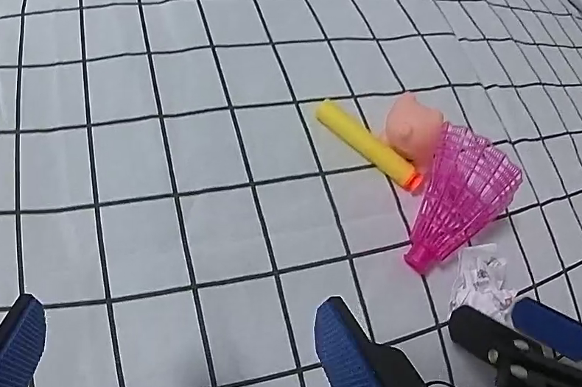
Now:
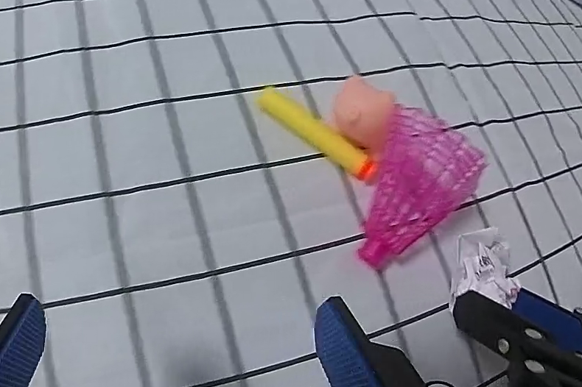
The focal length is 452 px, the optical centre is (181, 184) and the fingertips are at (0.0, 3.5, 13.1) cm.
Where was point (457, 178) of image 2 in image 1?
[498, 192]
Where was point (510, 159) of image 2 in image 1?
[538, 176]
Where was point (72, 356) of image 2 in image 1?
[135, 350]
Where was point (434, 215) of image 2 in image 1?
[473, 225]
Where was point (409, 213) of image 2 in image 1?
[451, 223]
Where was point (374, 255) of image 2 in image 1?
[419, 261]
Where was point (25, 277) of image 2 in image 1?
[92, 273]
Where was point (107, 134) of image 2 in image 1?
[172, 137]
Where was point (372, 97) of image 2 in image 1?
[422, 114]
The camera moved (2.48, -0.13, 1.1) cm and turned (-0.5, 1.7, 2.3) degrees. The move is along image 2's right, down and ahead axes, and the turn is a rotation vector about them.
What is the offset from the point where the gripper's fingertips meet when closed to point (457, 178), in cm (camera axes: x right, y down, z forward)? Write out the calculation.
Match in image 1: (498, 192)
Lens distortion: too large to triangulate
Depth ≈ 17.7 cm
Right of the camera ≈ 12.5 cm
Down from the camera ≈ -0.3 cm
Offset = (right, down, depth) - fingertips = (12.5, -0.3, 17.7) - (0.0, 3.5, 13.1) = (12.5, -3.8, 4.6) cm
Between the fingers? no
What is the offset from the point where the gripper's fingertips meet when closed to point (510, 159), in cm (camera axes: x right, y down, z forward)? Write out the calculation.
Match in image 1: (538, 176)
Lens distortion: too large to triangulate
Depth ≈ 23.3 cm
Right of the camera ≈ 21.0 cm
Down from the camera ≈ -1.6 cm
Offset = (right, down, depth) - fingertips = (21.0, -1.6, 23.3) - (0.0, 3.5, 13.1) = (21.0, -5.1, 10.2) cm
Between the fingers? no
